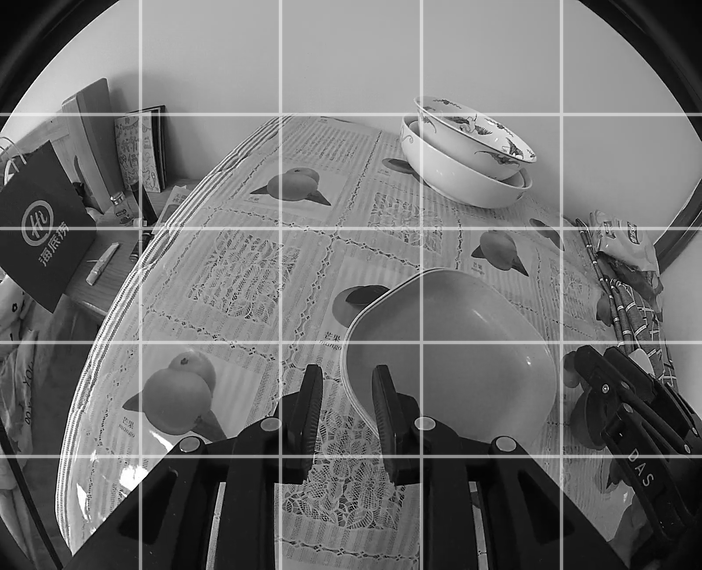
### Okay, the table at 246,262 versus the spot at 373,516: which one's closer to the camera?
The spot at 373,516.

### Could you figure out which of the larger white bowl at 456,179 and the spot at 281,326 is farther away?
My answer is the larger white bowl at 456,179.

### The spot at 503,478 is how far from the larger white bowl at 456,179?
Close to 0.290 metres.

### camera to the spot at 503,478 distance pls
0.051 metres from the camera.

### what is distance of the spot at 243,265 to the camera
I'd say 0.213 metres.

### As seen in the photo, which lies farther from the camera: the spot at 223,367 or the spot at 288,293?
Farther: the spot at 288,293

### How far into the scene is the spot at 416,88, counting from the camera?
Approximately 0.320 metres.

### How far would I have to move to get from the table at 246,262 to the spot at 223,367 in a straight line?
Somewhere around 0.091 metres.

